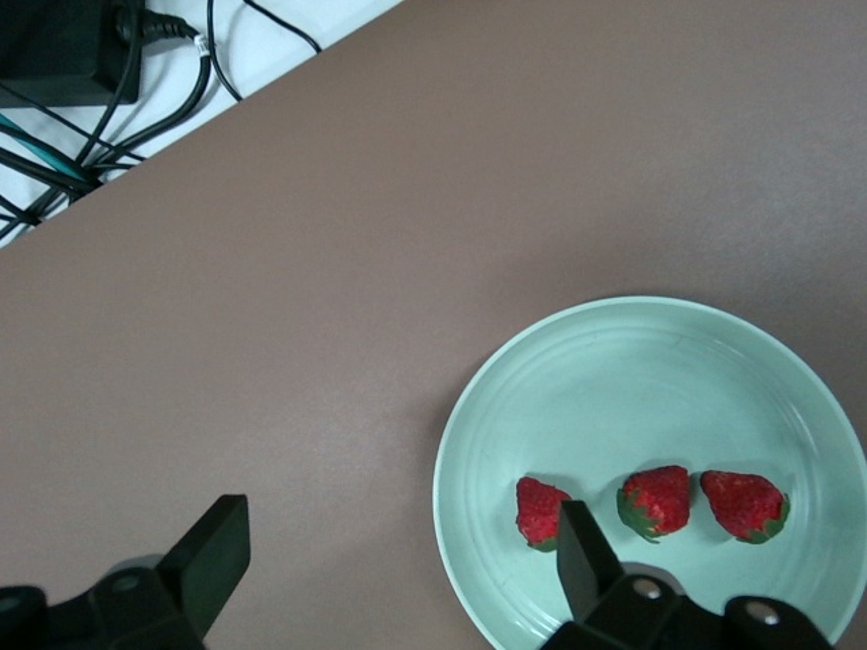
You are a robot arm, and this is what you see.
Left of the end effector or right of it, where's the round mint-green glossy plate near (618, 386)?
Easy: right.
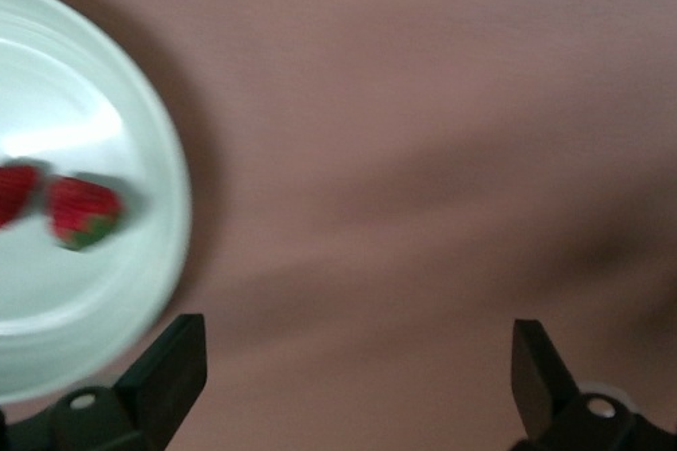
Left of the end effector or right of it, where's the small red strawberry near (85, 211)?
Easy: left.
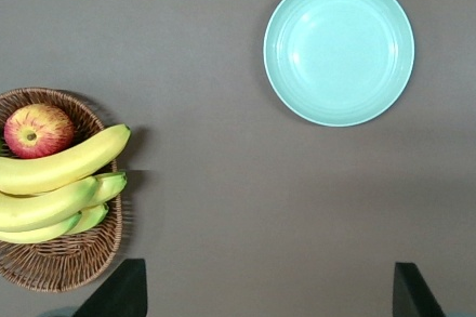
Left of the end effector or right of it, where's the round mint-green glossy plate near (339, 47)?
Easy: right.
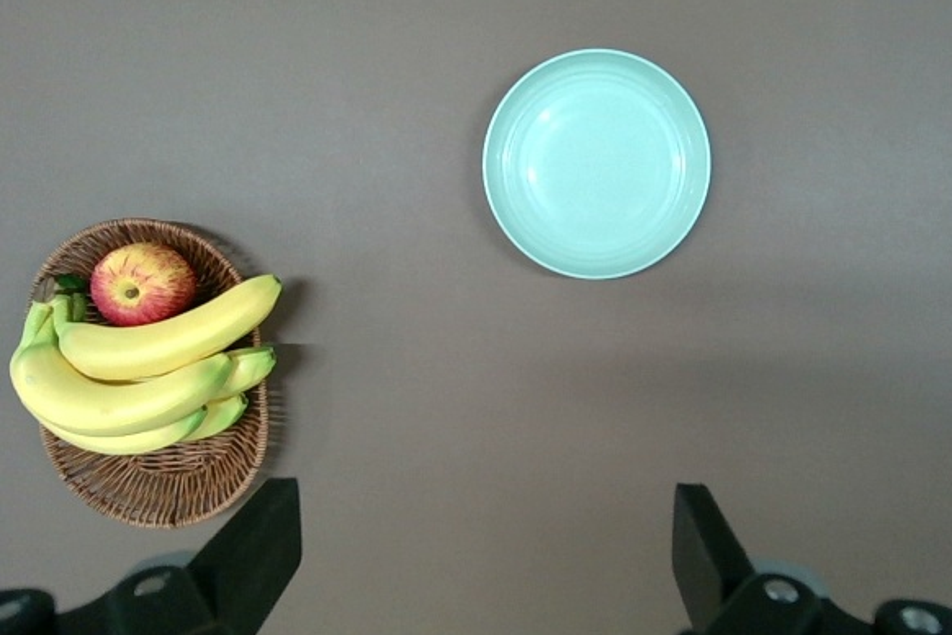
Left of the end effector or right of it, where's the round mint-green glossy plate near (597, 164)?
Easy: right.
